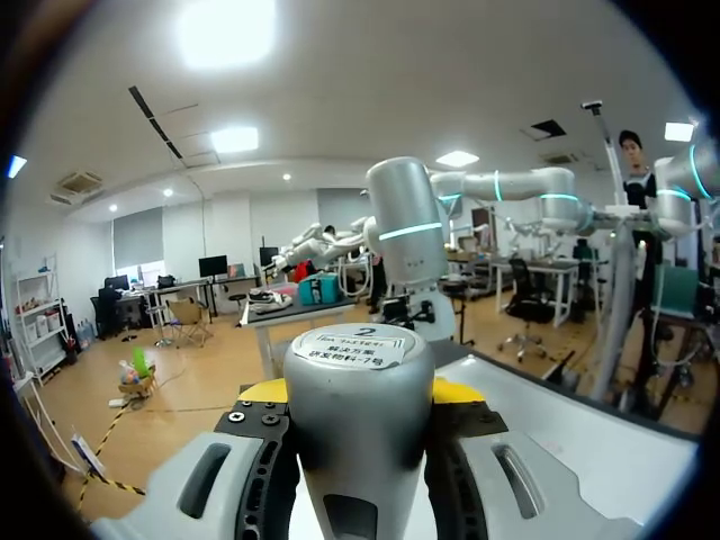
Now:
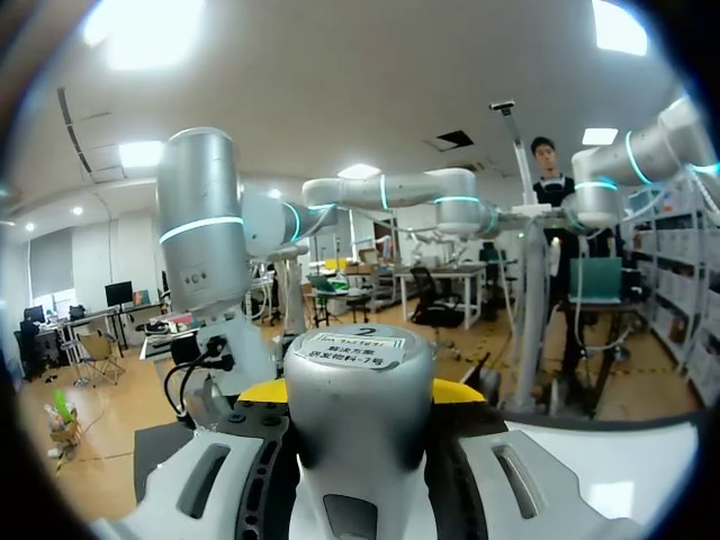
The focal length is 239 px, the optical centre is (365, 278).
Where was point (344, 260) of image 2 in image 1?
[443, 246]
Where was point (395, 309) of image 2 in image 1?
[489, 300]
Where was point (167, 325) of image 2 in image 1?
[271, 295]
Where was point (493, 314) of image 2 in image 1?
[581, 315]
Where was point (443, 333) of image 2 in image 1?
[533, 328]
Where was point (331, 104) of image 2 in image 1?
[426, 92]
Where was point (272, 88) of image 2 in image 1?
[366, 77]
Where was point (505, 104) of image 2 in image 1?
[594, 103]
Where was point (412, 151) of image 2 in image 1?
[508, 139]
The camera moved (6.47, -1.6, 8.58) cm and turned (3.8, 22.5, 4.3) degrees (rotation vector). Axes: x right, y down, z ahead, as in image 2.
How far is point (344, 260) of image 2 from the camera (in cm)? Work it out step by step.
In image 1: (443, 246)
Lens distortion: small
With the camera's turn undone = (443, 246) rotated by (-3.8, -22.5, -4.3) degrees = (344, 261)
Disparity in y = 261 - 260 = 1 px, too small to triangulate
Depth by eye ≈ 477.8 cm
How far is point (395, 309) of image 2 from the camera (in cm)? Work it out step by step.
In image 1: (489, 300)
Lens distortion: too large to triangulate
Depth by eye ≈ 434.5 cm
